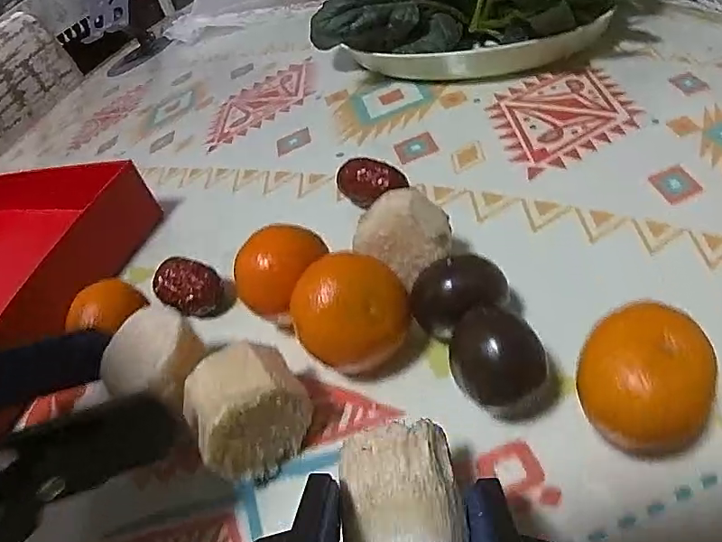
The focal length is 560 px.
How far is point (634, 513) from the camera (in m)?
0.12
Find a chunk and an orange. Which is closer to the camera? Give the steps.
Chunk: pixel (248, 411), depth ≈ 13.7 cm
Orange: pixel (643, 366), depth ≈ 11.3 cm
Compare the depths: 11.3 < 13.7
Closer: orange
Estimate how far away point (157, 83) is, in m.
0.40
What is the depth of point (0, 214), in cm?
33.7
